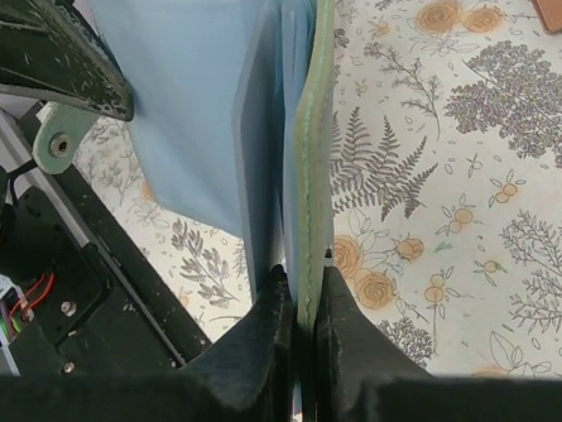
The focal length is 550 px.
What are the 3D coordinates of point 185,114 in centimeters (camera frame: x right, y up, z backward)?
(-2.9, 2.9, -16.7)

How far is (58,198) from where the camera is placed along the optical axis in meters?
0.589

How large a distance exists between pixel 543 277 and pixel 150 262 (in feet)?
1.067

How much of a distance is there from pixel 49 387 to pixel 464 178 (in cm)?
39.1

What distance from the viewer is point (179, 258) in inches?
19.04

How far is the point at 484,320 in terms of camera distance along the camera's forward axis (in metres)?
0.344

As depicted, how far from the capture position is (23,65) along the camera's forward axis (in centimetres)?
18.7

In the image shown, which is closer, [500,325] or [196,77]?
[196,77]

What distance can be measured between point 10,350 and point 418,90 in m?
0.442

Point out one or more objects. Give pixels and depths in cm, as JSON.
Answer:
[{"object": "blue pages", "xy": [198, 91], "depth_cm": 15.9}]

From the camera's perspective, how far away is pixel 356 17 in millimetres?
520

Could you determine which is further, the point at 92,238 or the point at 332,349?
the point at 92,238

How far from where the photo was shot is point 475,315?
1.142 ft

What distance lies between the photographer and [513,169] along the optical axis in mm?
380

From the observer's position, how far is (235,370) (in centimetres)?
8.0

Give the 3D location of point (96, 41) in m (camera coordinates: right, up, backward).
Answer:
(-0.057, 0.053, -0.173)

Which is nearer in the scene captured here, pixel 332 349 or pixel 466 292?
pixel 332 349

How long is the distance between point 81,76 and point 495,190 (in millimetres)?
297
